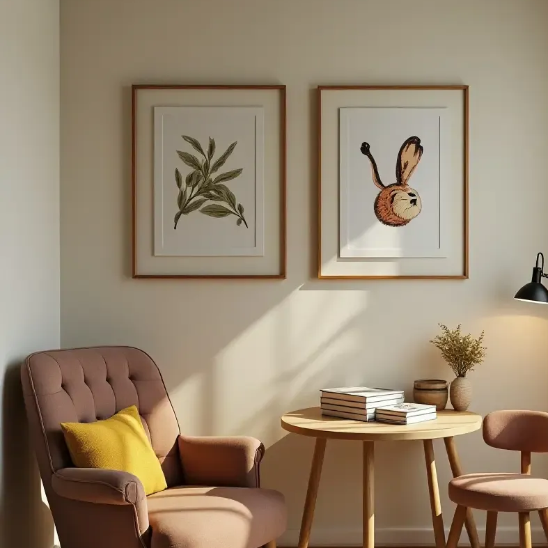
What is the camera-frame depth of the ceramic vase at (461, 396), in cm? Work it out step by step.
Opposite edges: (460, 377), (460, 411)
Real size parallel to the image plane ≈ 16.2 cm
Size in the image = 411 − 377 = 34 px
Focal length ≈ 730 px
Distance = focal length × real size ÷ size in the image = 730 × 16.2 ÷ 34 = 347.8 cm
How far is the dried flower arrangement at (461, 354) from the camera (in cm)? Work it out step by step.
Opposite edges: (430, 342), (483, 341)
Real size parallel to the image plane ≈ 25.1 cm
Size in the image = √((483 − 430)² + (342 − 341)²) = 53 px
Distance = focal length × real size ÷ size in the image = 730 × 25.1 ÷ 53 = 345.7 cm
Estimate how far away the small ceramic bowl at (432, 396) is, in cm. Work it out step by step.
Opposite edges: (412, 394), (448, 394)
Real size parallel to the image plane ≈ 16.6 cm
Size in the image = 448 − 412 = 36 px
Distance = focal length × real size ÷ size in the image = 730 × 16.6 ÷ 36 = 336.6 cm
